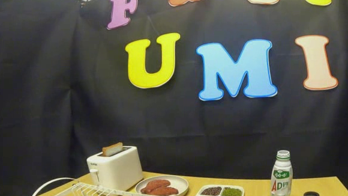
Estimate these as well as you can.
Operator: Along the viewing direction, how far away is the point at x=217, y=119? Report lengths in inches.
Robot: 31.1 inches from the camera.
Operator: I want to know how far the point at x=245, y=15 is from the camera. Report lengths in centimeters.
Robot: It's 76.7 centimeters away.
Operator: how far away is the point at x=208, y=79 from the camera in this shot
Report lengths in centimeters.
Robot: About 81.1 centimeters from the camera.
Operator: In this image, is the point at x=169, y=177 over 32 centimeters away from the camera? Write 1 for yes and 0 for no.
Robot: 1
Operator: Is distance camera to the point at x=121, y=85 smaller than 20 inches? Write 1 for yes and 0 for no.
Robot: 0
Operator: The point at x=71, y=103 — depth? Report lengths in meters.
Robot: I'd say 1.040 meters.
